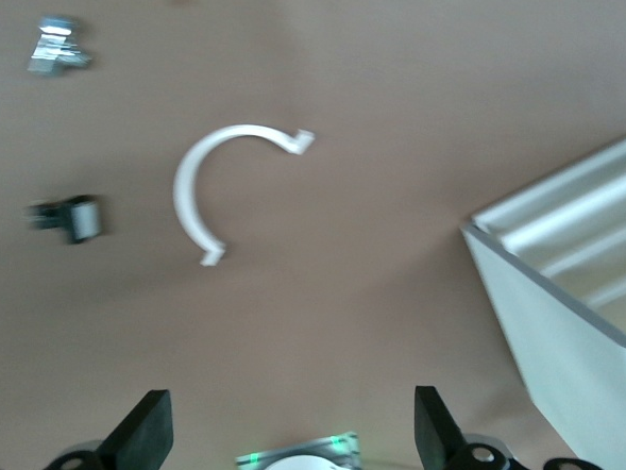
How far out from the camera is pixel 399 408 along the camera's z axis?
64.4 cm

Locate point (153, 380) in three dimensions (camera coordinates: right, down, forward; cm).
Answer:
(-22.2, 20.2, 57.2)

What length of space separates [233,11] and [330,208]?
0.791 ft

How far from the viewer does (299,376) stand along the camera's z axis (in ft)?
1.967

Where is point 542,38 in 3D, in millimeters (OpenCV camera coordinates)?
(267, -228, 472)

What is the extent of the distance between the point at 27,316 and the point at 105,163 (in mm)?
228

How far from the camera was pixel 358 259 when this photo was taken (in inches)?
21.46

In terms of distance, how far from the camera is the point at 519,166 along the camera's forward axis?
52.4 centimetres

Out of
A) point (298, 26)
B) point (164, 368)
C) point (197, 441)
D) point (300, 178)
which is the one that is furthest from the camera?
point (197, 441)

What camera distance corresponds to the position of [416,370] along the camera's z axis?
62.1 cm

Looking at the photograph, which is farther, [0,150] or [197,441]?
[197,441]

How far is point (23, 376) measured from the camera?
0.548 m

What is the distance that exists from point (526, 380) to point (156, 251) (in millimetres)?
567

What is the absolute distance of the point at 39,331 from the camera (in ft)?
1.731

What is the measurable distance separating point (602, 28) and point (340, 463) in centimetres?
71.0

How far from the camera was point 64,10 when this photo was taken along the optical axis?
41.2cm

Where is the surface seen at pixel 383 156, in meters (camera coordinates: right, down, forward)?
(0.085, -0.095, 0.501)

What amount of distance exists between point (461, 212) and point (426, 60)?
0.195 m

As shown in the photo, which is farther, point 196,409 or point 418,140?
point 196,409

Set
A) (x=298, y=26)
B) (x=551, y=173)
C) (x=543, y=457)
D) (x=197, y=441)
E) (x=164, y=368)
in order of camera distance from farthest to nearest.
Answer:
(x=543, y=457), (x=197, y=441), (x=164, y=368), (x=551, y=173), (x=298, y=26)

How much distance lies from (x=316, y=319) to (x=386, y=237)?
149 mm

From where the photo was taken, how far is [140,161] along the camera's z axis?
0.470 m

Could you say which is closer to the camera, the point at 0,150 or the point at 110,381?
the point at 0,150
